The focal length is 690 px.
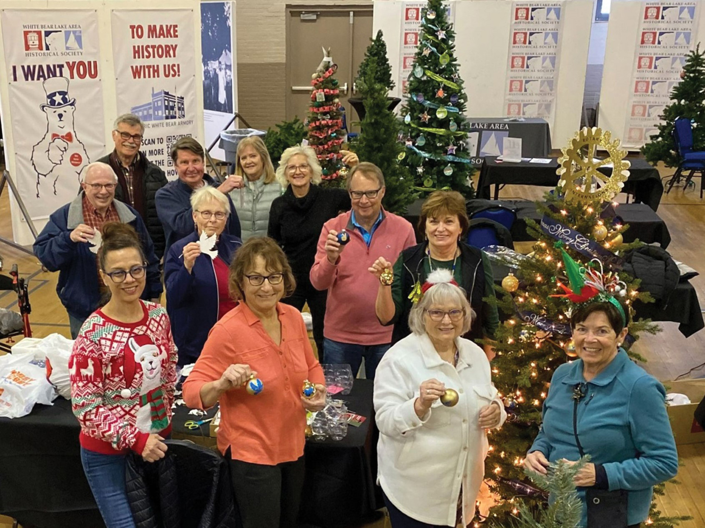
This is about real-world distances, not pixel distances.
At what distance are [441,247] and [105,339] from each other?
1.41 metres

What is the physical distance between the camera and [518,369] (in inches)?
115

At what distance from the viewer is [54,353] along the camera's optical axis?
3.13m

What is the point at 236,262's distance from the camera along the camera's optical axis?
2484 millimetres

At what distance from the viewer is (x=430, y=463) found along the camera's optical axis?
2.36 meters

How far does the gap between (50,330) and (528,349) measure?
13.5 ft

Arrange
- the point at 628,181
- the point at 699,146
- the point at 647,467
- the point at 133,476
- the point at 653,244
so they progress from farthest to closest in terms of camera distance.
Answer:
the point at 699,146 → the point at 628,181 → the point at 653,244 → the point at 133,476 → the point at 647,467

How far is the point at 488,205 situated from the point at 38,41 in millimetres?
4546

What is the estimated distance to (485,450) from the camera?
2492 mm

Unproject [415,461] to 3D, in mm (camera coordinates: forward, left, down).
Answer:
(2361, -215, 675)

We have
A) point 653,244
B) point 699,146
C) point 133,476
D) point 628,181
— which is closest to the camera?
point 133,476

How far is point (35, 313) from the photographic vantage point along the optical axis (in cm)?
589

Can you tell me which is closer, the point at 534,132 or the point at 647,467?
the point at 647,467

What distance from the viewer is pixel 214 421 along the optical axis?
2.95 m

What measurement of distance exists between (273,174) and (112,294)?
191 cm

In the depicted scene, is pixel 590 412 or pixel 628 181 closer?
pixel 590 412

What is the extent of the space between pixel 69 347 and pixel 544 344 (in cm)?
216

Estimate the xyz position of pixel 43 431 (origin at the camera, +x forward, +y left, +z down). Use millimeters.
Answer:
(2980, 1334, 723)

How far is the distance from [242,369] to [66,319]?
160 inches

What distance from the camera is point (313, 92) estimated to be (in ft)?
19.2

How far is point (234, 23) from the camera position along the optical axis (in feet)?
30.1

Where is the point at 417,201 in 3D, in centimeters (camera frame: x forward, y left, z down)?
(718, -68, -65)

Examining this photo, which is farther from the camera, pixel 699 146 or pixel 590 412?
pixel 699 146
